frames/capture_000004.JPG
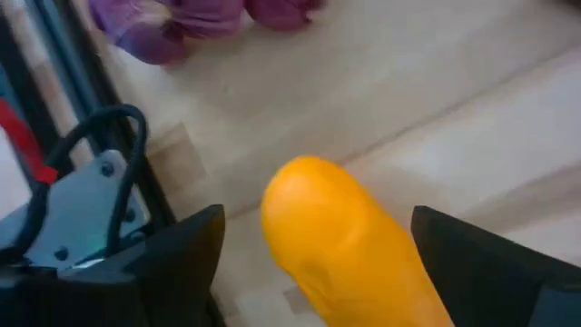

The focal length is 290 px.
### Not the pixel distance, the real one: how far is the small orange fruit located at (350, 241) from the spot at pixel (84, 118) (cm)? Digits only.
17.7

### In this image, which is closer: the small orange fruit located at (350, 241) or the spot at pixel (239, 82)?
small orange fruit located at (350, 241)

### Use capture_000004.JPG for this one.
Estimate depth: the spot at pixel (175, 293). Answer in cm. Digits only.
7.3

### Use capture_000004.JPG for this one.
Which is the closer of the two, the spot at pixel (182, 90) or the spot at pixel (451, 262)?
spot at pixel (451, 262)

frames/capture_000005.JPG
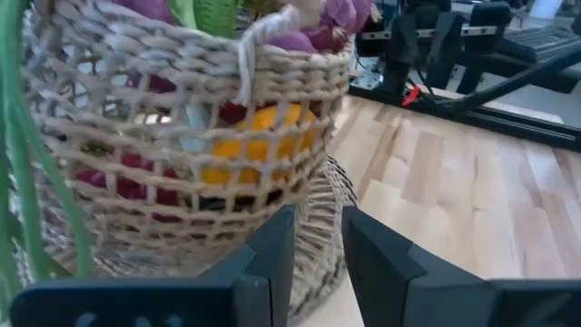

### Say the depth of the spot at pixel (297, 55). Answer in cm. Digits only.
18.7

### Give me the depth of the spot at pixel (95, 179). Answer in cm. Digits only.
18.6

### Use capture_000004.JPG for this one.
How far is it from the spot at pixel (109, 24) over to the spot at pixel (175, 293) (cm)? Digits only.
15.6

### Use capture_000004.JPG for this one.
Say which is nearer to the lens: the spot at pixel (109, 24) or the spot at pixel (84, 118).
spot at pixel (109, 24)

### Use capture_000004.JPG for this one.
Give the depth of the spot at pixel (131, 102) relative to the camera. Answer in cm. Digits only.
19.3

